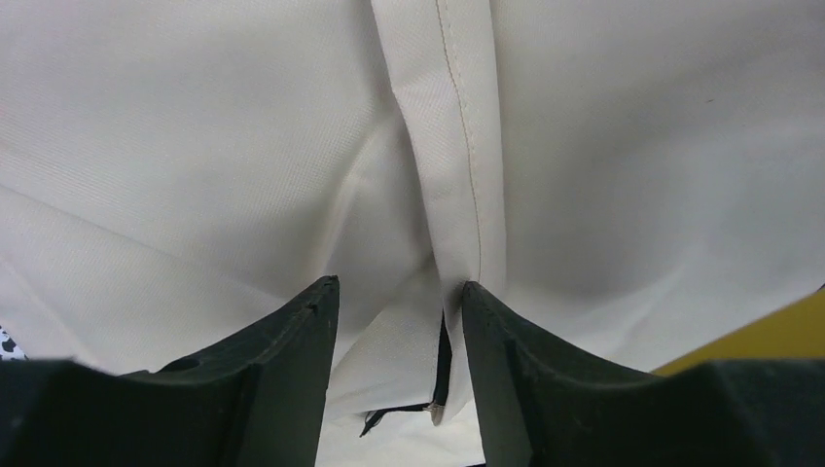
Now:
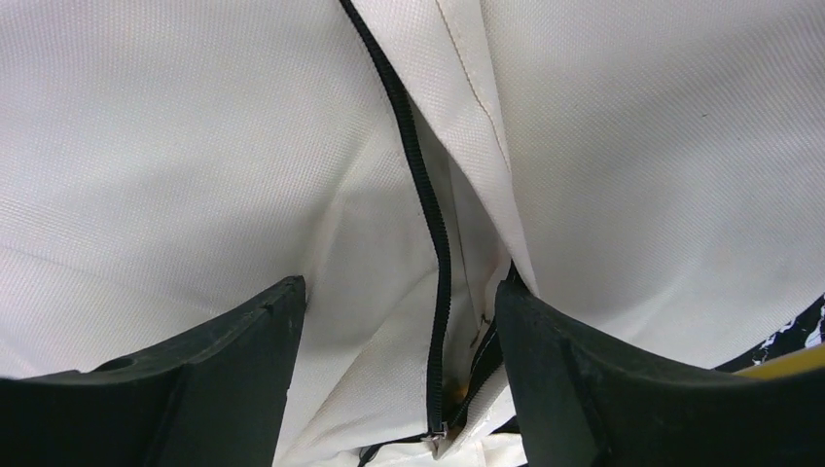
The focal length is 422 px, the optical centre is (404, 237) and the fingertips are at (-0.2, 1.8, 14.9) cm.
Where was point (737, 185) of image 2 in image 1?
[741, 172]
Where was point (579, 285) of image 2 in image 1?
[586, 265]
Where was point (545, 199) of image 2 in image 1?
[553, 180]
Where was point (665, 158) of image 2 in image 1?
[670, 143]
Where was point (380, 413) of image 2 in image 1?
[390, 383]
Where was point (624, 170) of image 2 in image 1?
[630, 153]
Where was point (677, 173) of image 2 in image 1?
[682, 159]
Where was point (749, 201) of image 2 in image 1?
[753, 188]
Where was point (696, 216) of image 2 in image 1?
[700, 201]
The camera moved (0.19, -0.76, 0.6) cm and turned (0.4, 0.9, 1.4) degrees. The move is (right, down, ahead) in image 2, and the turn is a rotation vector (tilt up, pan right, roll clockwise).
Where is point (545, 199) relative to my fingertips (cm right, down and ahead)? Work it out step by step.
In image 1: (553, 180)
Lens distortion: small
Without the rotation = (553, 180) rotated by (-0.4, -0.9, -1.4) degrees = (544, 180)
Shift in y = 180 - 199 = -19 px
Pixels from centre = 180 - 237 = -57 px
Depth = (focal length * move down - pixels from centre * move ahead) / shift = (422 * (-0.76) - (-57) * 0.6) / (-19) = (-320.72 - (-34.2)) / (-19) = -286.52 / (-19) = 15.1 cm
Right of the camera = (x - centre x) * depth / focal length = (545 - 404) * 15.1 / 422 = 5.0 cm
Down from the camera = (y - centre y) * depth / focal length = (199 - 237) * 15.1 / 422 = -1.4 cm
From the fingertips = (right, down, depth) - fingertips = (5.0, -1.4, 15.1) - (-0.2, 1.8, 14.9) = (5.2, -3.2, 0.2) cm
Is that point where the fingertips would close? no
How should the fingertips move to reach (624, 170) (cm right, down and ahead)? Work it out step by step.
In image 1: (630, 153)
Lens distortion: small
Without the rotation = (630, 153) rotated by (-0.4, -0.9, -1.4) degrees = (619, 151)
Shift in y = 151 - 170 = -19 px
Pixels from centre = 151 - 237 = -86 px
Depth = (focal length * move down - pixels from centre * move ahead) / shift = (422 * (-0.76) - (-86) * 0.6) / (-19) = (-320.72 - (-51.6)) / (-19) = -269.12 / (-19) = 14.2 cm
Right of the camera = (x - centre x) * depth / focal length = (624 - 404) * 14.2 / 422 = 7.4 cm
Down from the camera = (y - centre y) * depth / focal length = (170 - 237) * 14.2 / 422 = -2.3 cm
From the fingertips = (right, down, depth) - fingertips = (7.4, -2.3, 14.2) - (-0.2, 1.8, 14.9) = (7.6, -4.1, -0.7) cm
Is that point where the fingertips would close? no
